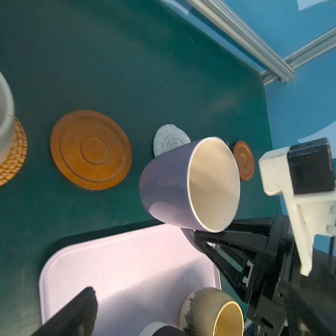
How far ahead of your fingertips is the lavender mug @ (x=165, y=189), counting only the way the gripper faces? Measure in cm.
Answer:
roughly 9cm
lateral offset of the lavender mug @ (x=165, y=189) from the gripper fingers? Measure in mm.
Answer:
left: 20mm
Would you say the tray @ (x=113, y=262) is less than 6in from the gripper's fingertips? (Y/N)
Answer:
N
